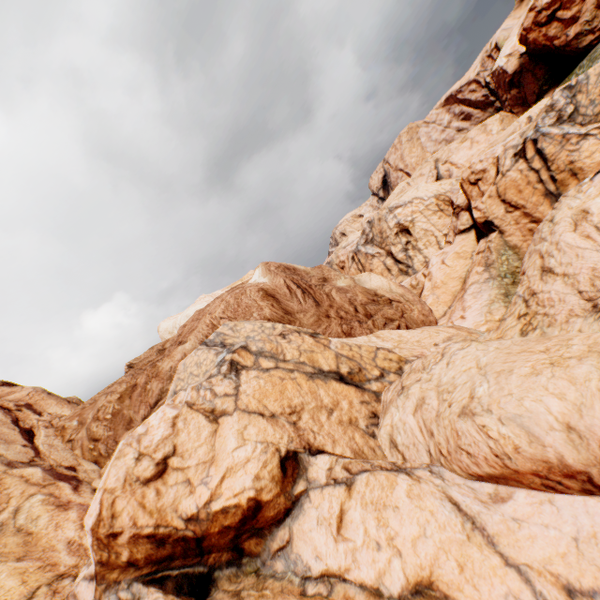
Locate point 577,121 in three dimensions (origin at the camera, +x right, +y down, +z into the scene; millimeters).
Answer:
(16779, -10781, 18109)

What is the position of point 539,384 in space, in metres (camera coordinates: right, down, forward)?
(4.17, 1.48, 5.22)

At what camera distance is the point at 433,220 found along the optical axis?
38125 mm

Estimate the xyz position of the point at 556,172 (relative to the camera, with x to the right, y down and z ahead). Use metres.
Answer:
(15.66, -7.76, 18.33)

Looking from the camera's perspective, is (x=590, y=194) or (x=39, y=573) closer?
(x=590, y=194)

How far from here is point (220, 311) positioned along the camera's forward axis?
625 inches

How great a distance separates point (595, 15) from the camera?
40.3 m

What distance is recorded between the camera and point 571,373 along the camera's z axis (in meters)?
4.98

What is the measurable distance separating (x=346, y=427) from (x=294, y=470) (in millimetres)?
2123

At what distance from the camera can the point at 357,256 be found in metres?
46.4

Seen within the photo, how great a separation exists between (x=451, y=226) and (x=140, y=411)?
103ft

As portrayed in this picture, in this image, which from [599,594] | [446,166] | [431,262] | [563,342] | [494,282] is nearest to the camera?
[599,594]

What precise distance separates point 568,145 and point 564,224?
15931 mm

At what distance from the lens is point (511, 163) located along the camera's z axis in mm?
21016

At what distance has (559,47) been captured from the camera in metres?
45.6

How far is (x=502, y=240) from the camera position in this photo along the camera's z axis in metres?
22.1

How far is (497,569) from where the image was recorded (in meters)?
4.71

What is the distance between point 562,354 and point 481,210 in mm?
22039

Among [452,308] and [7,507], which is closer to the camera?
[7,507]

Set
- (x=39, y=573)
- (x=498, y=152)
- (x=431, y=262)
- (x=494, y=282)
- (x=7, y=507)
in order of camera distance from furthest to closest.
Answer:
1. (x=431, y=262)
2. (x=498, y=152)
3. (x=494, y=282)
4. (x=7, y=507)
5. (x=39, y=573)

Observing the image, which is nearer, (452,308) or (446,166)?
(452,308)

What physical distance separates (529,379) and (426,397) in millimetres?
2623

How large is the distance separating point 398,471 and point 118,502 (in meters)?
6.07
